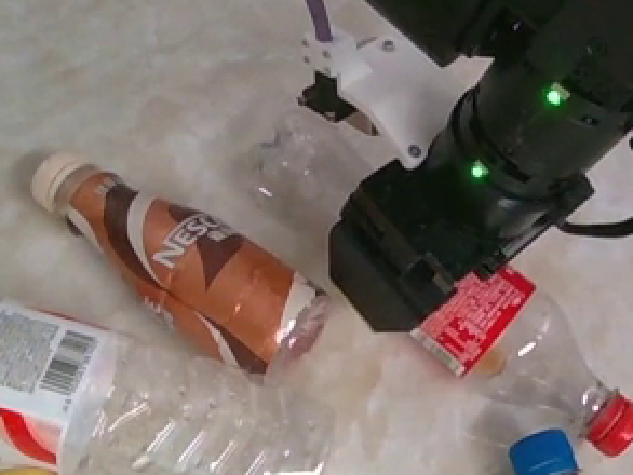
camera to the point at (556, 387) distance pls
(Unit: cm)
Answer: 43.8 cm
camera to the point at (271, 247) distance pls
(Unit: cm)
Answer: 48.0 cm
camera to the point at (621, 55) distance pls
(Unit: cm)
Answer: 24.2 cm
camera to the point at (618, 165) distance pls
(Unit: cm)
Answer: 56.0 cm
